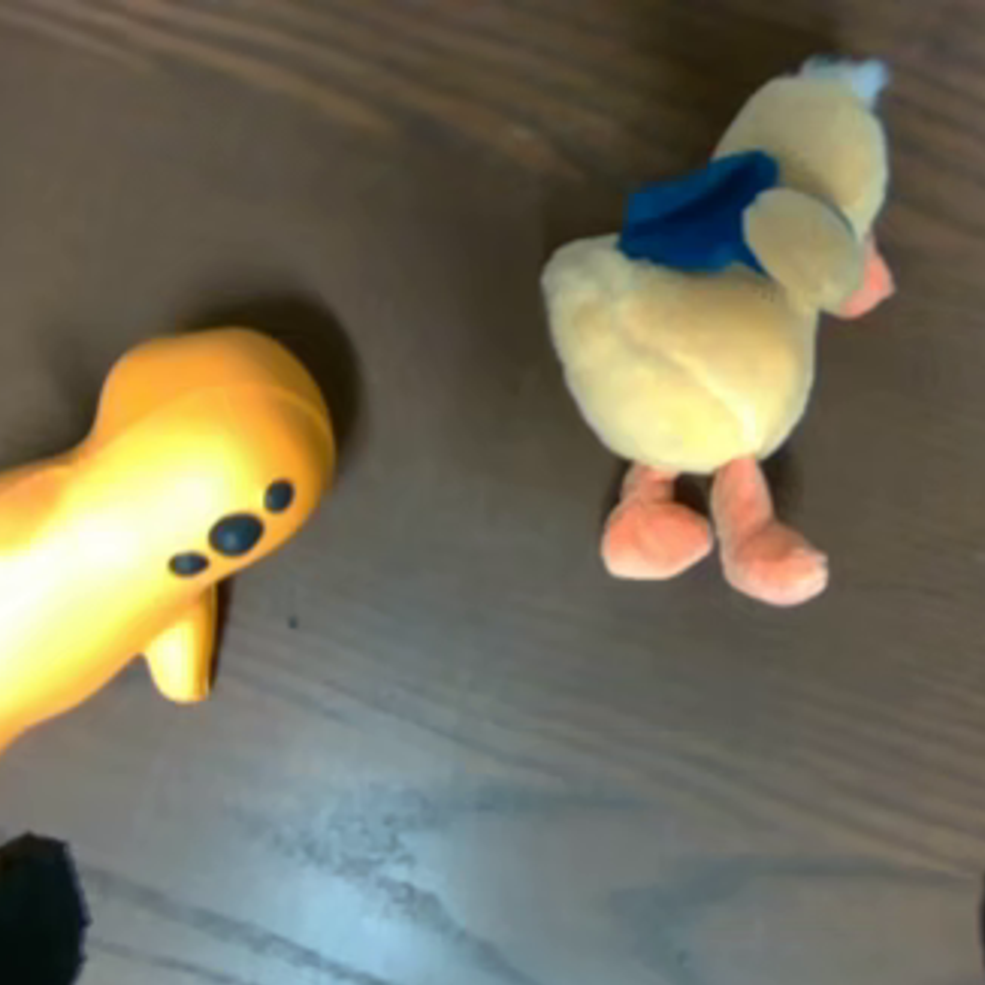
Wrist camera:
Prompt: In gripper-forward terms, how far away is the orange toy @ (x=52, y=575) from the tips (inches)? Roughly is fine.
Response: 6 inches.

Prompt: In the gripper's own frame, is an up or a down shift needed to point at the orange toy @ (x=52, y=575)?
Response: Down.

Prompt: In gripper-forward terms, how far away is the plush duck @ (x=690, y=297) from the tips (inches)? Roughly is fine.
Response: 7 inches.

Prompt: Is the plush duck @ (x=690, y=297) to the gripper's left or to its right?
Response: Right.

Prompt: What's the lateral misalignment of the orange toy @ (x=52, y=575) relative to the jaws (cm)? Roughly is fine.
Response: Left by 11 centimeters.

